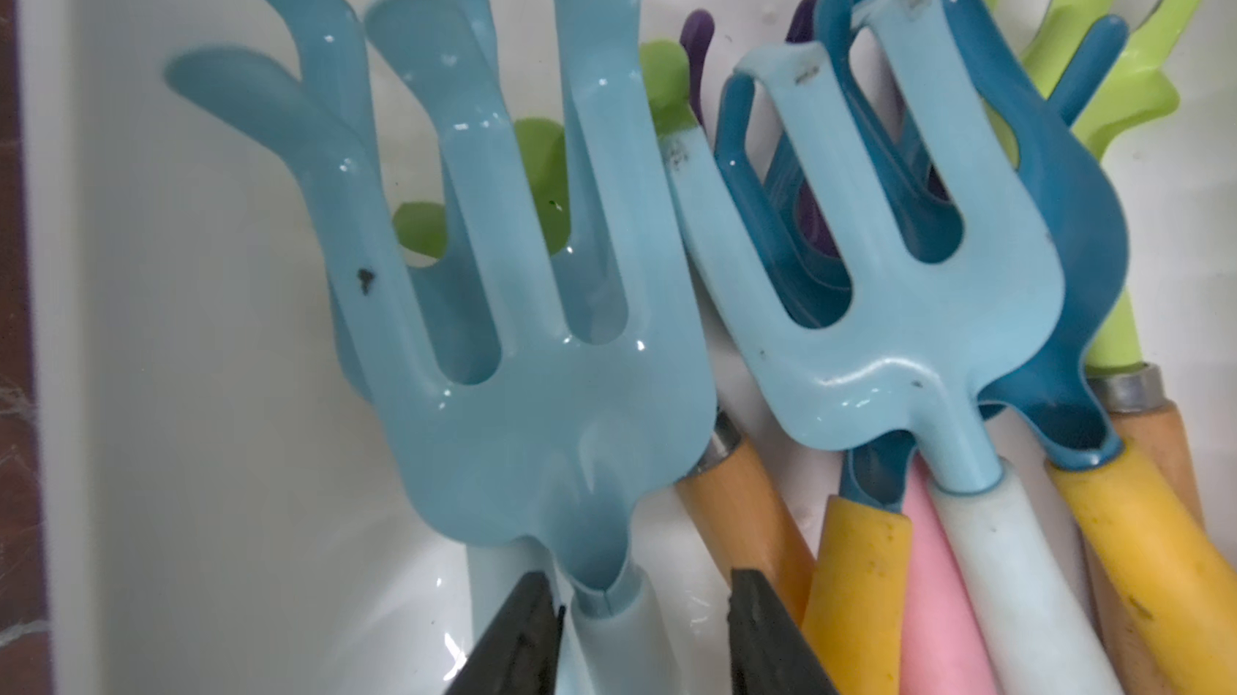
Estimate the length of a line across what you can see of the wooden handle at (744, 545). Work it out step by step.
Real size ≈ 2.2 cm
Opposite edges: (714, 562), (793, 519)
Size in pixels = √((793 − 714)² + (562 − 519)²) = 90 px
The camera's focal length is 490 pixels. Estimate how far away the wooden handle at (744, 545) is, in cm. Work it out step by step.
Distance from the camera = focal length × real size / size in pixels = 490 × 2.2 / 90 = 12.0 cm
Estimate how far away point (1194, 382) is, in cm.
13.2
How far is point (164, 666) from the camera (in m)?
0.07
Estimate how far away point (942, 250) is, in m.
0.10
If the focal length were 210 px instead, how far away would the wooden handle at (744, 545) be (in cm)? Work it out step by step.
Distance from the camera = focal length × real size / size in pixels = 210 × 2.2 / 90 = 5.1 cm
